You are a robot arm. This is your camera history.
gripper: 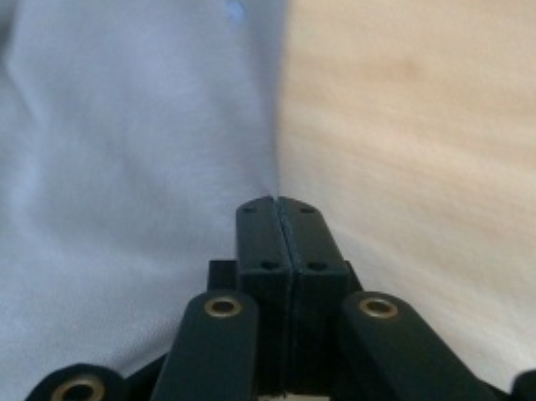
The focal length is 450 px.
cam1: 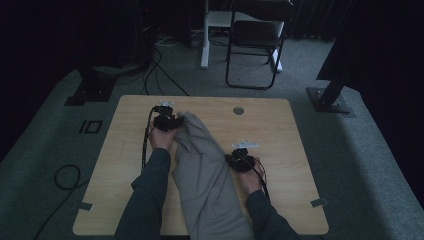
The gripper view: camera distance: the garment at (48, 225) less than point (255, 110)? Yes
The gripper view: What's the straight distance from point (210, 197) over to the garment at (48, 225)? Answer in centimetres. ~4.6 cm
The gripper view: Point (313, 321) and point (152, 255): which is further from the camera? The farther one is point (152, 255).
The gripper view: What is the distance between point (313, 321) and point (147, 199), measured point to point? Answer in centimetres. It comes to 6.7 cm.
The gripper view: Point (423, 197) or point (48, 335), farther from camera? It's point (423, 197).
